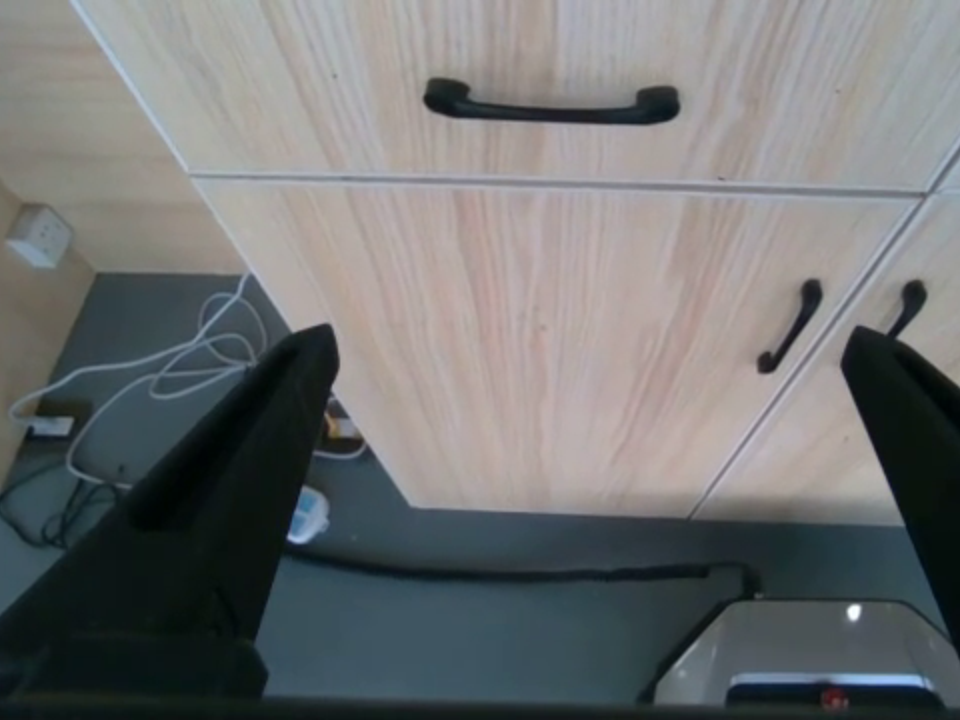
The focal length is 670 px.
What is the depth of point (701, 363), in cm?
58.3
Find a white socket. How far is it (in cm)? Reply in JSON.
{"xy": [39, 237], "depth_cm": 109.6}
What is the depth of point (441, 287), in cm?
49.1
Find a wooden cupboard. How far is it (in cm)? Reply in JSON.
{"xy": [549, 341], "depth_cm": 55.8}
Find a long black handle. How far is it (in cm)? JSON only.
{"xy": [551, 115], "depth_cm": 33.1}
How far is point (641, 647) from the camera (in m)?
0.981
